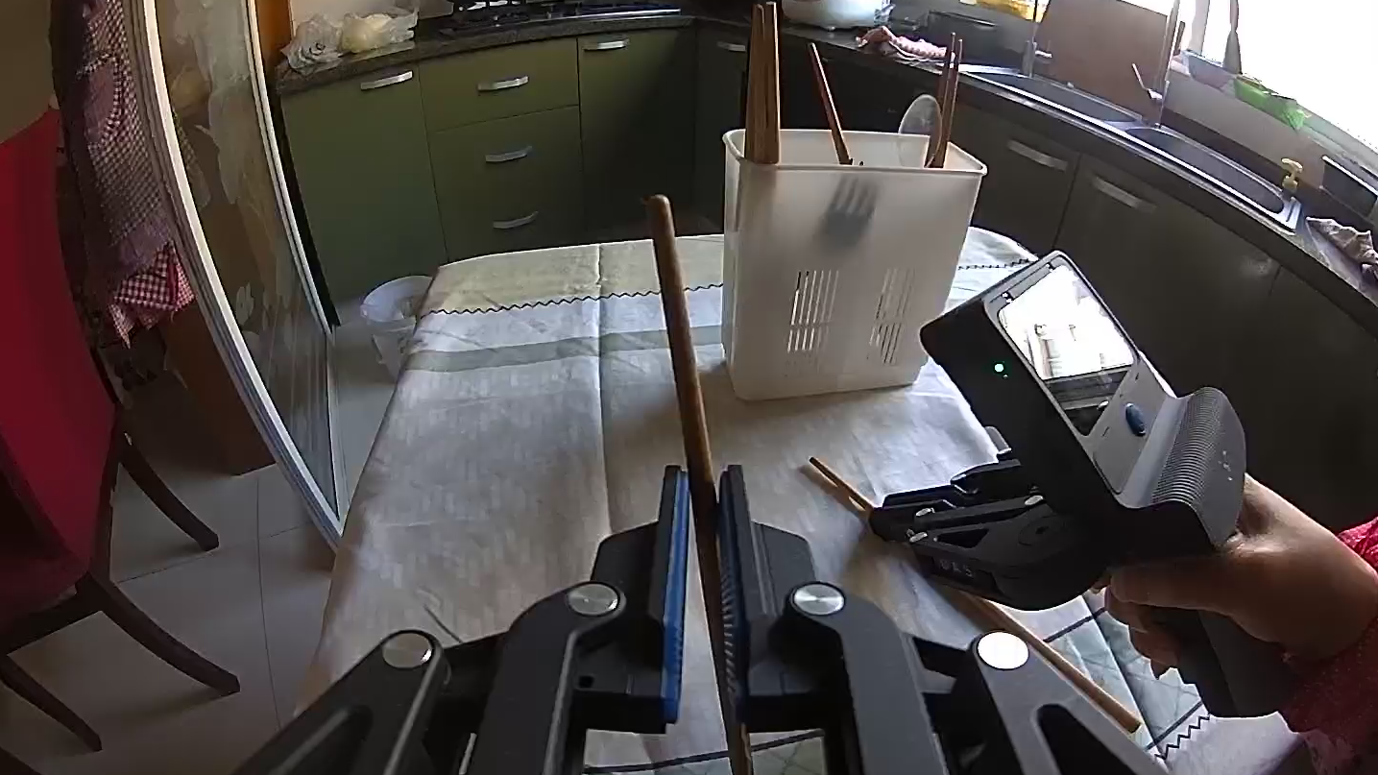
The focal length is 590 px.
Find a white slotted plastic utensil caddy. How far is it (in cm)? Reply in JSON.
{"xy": [830, 299], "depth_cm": 32.8}
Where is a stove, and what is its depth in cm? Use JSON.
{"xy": [616, 4], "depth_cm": 171.3}
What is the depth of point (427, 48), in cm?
132.3
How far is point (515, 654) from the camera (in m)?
0.066
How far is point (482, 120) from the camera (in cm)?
152.1
